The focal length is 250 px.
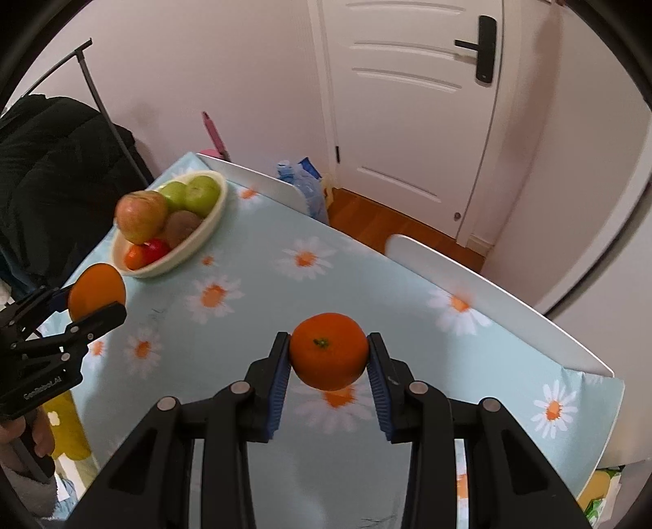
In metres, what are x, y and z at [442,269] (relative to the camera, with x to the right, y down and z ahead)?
(0.097, -0.007, 0.193)

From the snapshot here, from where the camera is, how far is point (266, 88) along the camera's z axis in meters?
0.79

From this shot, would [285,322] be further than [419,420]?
Yes

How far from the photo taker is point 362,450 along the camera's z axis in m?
0.15

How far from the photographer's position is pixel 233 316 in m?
0.22

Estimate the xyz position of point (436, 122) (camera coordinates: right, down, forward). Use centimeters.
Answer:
(44.0, -62.2, 79.3)

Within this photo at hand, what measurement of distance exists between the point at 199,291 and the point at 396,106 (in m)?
1.05

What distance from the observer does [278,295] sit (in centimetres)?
22.7

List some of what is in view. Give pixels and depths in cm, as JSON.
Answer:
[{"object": "smaller orange", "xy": [328, 350], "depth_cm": 9.7}]

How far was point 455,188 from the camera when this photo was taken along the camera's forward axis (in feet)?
3.17

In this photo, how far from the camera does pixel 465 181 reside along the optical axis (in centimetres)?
90.5

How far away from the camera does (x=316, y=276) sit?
0.23 metres

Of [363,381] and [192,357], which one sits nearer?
[363,381]

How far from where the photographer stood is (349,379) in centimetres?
10.1

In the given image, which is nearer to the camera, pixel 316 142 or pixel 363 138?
pixel 363 138

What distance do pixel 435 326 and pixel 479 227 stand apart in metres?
1.08

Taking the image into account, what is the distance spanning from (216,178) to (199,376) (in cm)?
25.9

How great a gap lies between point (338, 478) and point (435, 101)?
1093mm
